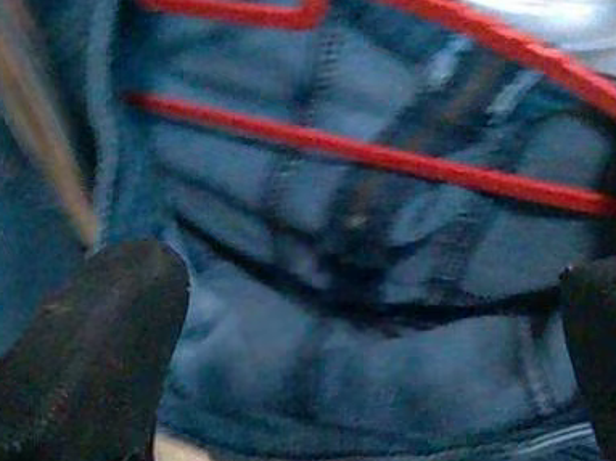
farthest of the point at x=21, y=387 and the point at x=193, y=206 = point at x=193, y=206
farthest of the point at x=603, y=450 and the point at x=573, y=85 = point at x=573, y=85
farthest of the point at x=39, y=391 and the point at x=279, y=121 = point at x=279, y=121
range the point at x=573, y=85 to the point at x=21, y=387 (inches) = 7.5
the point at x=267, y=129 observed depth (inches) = 9.8
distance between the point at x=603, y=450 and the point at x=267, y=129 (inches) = 7.2
